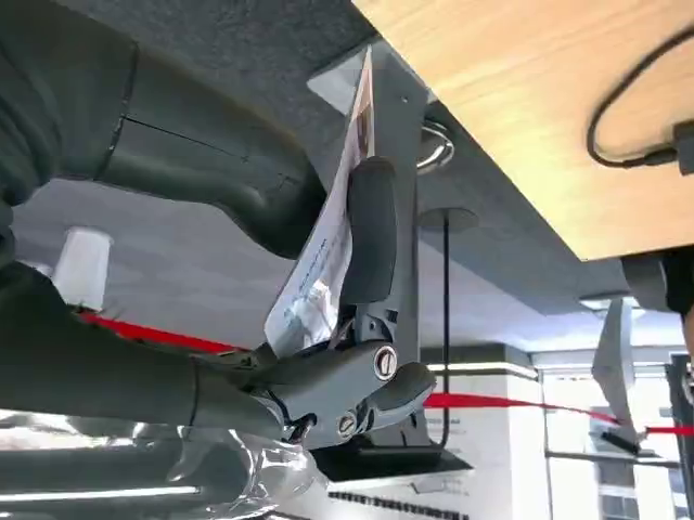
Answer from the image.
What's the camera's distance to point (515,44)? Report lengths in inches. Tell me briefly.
I'd estimate 10 inches.
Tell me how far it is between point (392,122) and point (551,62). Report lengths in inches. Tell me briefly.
~39 inches
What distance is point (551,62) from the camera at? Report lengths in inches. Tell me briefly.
Roughly 11 inches from the viewpoint.
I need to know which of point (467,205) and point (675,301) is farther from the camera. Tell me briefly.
Probably point (467,205).
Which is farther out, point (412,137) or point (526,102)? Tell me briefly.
Farther: point (412,137)
